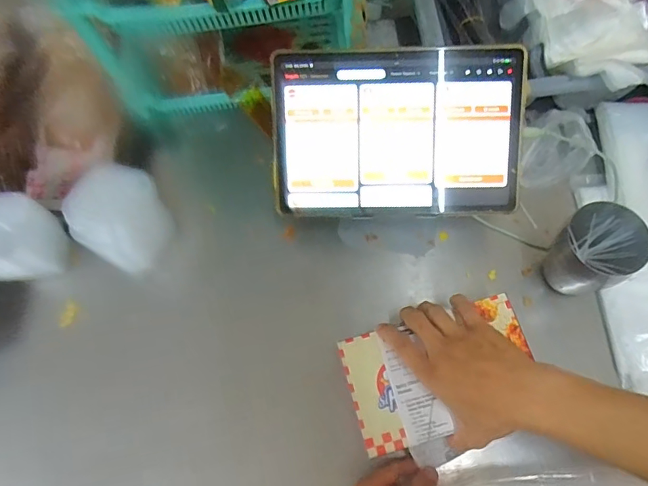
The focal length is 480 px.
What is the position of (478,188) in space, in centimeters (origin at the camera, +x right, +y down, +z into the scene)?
(16.4, -5.7, 49.7)

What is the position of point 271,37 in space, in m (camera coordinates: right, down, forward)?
(-0.074, -0.292, 0.682)

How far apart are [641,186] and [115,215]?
583 mm

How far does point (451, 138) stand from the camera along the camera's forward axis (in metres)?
0.49

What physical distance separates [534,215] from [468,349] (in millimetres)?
234

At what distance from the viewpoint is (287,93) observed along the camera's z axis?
49.7cm

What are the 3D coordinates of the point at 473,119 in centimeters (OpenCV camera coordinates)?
(15.5, -12.7, 48.5)

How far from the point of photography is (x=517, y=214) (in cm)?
55.7

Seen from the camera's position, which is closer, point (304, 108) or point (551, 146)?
point (304, 108)

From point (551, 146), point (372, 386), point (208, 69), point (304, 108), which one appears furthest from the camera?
point (208, 69)

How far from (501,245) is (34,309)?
560 mm

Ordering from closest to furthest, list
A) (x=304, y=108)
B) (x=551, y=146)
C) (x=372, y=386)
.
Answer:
(x=372, y=386) < (x=304, y=108) < (x=551, y=146)

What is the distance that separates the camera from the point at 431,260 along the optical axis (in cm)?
54.9

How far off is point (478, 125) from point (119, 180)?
1.244 feet

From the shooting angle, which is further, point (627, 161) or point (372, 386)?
point (627, 161)

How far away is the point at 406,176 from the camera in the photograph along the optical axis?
19.76 inches

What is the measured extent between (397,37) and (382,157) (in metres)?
0.28

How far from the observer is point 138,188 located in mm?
522

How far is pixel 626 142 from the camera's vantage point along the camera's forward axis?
54.7cm

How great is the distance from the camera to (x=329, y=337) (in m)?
0.58

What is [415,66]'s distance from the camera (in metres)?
0.48

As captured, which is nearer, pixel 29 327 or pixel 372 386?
pixel 372 386

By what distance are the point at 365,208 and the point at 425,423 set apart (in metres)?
0.22
